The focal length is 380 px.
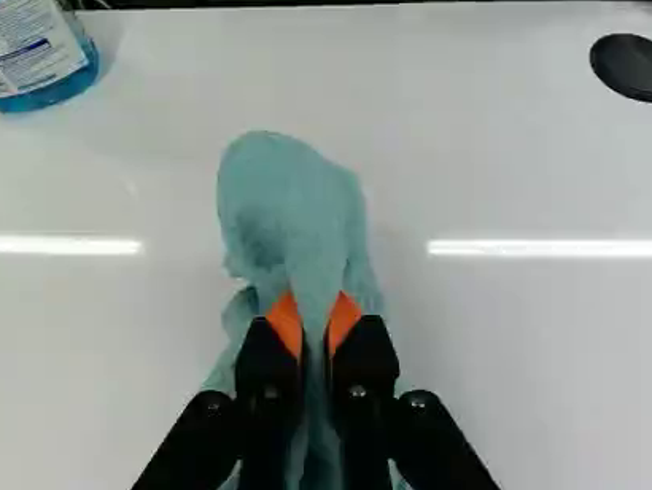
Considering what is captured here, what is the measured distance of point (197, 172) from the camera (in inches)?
12.24

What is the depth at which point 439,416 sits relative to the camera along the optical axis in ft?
0.394

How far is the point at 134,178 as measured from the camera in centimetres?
30.7

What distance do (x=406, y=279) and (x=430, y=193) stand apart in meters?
0.077

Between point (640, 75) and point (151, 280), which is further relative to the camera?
point (640, 75)

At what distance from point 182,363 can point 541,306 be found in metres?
0.251

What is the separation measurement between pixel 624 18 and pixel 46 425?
0.618m

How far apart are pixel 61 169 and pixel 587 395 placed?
427 millimetres

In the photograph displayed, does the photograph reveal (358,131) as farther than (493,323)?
Yes

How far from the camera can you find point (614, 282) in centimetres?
28.3

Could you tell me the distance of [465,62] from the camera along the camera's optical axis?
1.201ft

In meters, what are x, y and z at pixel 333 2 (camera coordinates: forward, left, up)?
(0.397, -0.007, 0.257)

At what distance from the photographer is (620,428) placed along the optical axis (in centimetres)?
24.4

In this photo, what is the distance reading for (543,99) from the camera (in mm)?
351

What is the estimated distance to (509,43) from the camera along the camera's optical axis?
0.378 meters

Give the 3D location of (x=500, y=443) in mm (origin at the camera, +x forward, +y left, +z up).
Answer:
(237, -107, -121)

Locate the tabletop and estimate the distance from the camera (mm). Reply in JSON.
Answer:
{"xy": [584, 384], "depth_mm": 254}

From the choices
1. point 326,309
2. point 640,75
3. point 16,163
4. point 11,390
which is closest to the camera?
point 326,309
